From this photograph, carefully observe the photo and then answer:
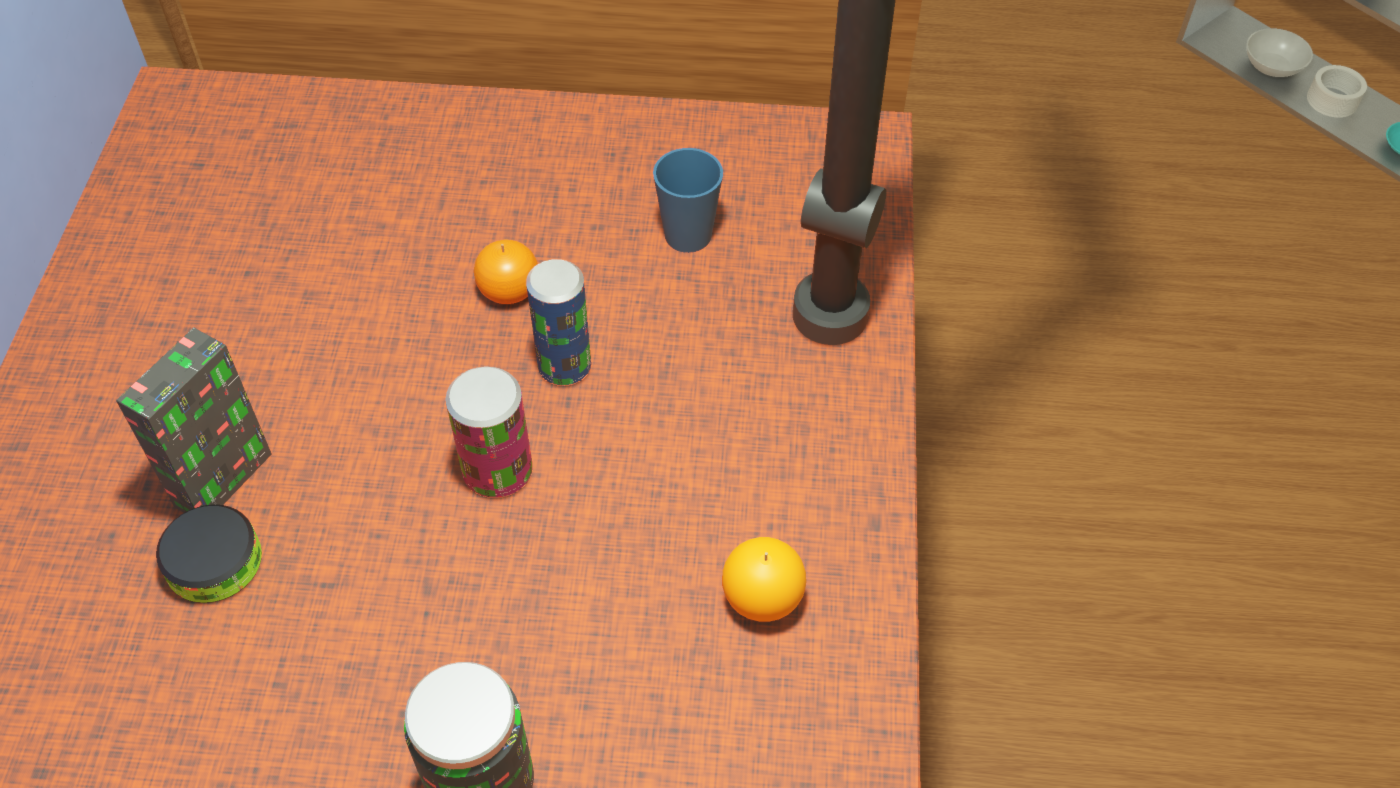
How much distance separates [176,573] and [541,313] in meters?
0.392

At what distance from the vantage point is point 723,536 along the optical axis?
129.6 cm

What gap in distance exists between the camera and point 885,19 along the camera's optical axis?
3.656 feet

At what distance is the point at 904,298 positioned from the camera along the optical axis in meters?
1.467

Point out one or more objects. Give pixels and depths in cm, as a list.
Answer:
- can (490, 431): 122.9 cm
- box (196, 423): 122.3 cm

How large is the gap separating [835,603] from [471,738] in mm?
369

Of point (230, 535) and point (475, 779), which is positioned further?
point (230, 535)

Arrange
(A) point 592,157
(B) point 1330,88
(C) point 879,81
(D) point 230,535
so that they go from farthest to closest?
(B) point 1330,88 → (A) point 592,157 → (D) point 230,535 → (C) point 879,81

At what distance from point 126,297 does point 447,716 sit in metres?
0.672

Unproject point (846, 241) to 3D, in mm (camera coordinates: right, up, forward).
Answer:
(136, 141, 1316)

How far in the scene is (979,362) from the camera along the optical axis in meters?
2.407

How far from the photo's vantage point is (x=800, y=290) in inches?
56.16

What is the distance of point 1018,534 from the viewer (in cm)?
220.6

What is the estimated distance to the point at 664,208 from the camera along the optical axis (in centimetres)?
145.4

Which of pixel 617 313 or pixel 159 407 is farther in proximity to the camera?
pixel 617 313

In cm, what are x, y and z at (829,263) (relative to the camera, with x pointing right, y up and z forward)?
(12.4, 12.5, 135.4)

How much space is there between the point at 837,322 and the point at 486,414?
1.235ft

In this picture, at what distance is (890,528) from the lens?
130.3 cm
